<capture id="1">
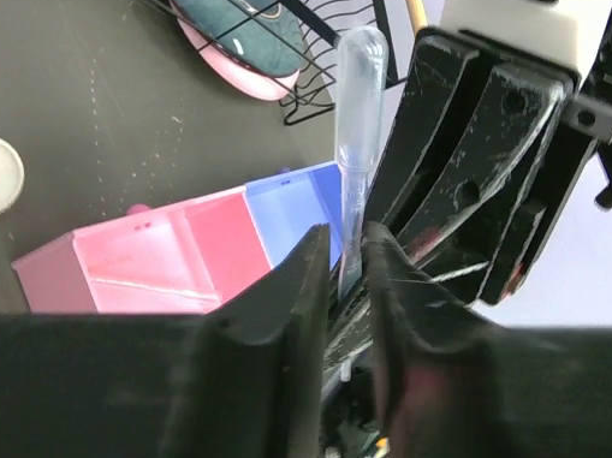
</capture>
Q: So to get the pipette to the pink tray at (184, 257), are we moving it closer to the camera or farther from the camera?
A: farther
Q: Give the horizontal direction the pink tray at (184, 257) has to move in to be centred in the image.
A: right
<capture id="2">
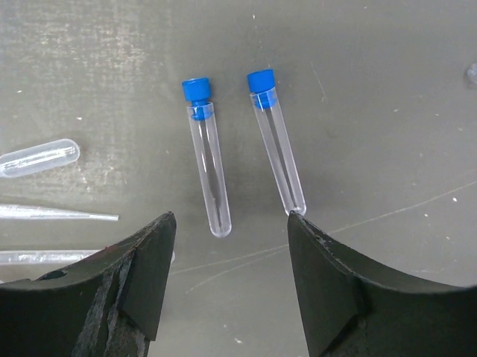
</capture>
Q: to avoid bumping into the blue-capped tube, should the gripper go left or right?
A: right
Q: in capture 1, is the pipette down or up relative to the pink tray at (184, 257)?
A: up
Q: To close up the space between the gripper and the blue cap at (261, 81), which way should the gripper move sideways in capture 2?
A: right
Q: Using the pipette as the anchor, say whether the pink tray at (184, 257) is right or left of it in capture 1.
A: left
